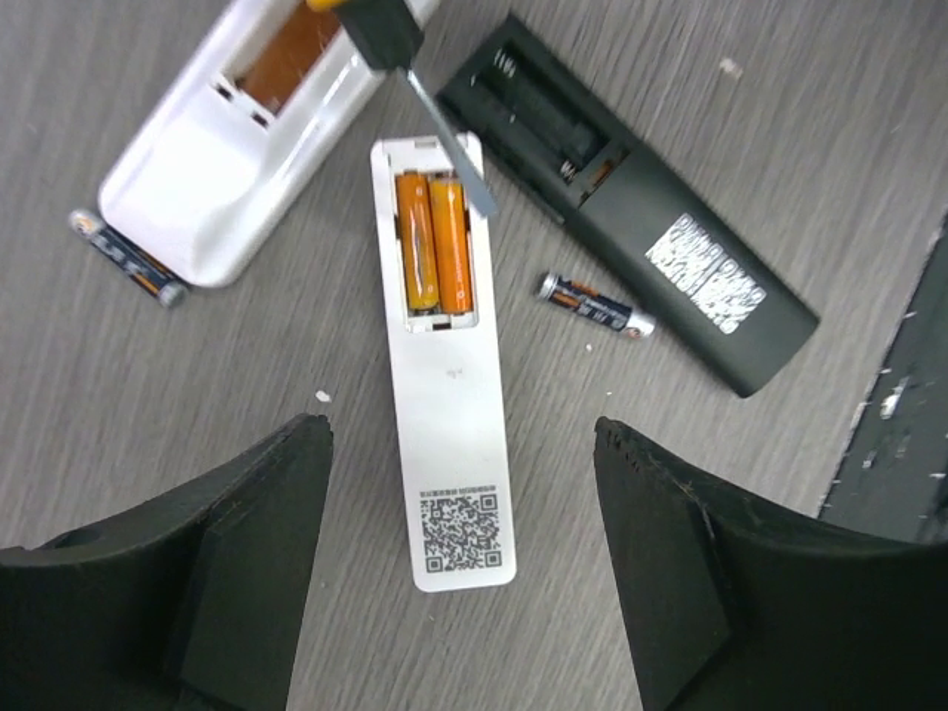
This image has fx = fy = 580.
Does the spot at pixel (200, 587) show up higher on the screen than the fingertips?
No.
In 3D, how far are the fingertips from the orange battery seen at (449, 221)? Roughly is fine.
The straight-line distance between the gripper tips and the orange battery seen at (449, 221) is 70 mm.
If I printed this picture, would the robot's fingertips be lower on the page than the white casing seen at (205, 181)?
Yes.
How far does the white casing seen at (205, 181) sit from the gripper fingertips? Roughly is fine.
The separation between the fingertips and the white casing seen at (205, 181) measures 113 mm.
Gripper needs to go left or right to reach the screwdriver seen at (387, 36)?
With the gripper as reference, the screwdriver seen at (387, 36) sits to the left.
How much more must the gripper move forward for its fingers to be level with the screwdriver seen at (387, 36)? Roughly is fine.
Counting only the direction the gripper points, the screwdriver seen at (387, 36) is ahead of the jaw tips by 43 mm.
